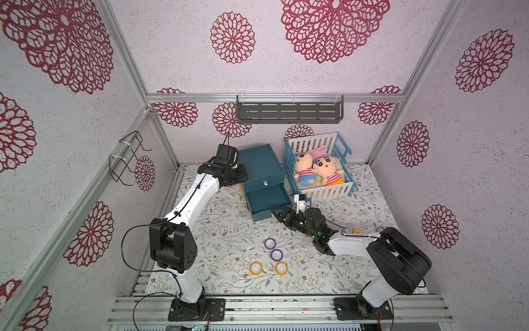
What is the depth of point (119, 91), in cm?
79.8
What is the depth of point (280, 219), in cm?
77.6
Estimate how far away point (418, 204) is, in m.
0.909
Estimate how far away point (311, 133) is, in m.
1.141
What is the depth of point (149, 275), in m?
0.857
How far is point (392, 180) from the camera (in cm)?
110.3
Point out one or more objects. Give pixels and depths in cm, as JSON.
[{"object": "plush doll blue striped shirt", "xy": [307, 177], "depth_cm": 103.4}, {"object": "plush doll orange striped shirt", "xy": [325, 167], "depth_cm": 102.6}, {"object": "aluminium base rail", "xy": [308, 309], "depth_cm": 76.9}]
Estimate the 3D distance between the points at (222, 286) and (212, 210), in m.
0.363
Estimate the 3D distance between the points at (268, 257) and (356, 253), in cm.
40.7
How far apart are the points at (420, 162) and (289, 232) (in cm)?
65.4
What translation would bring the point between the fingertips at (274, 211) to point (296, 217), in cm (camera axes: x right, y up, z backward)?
8.0, -1.2, 8.1
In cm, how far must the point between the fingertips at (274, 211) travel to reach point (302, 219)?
13.8
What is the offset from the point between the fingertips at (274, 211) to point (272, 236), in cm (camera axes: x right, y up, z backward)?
-0.8, -12.9, -7.9
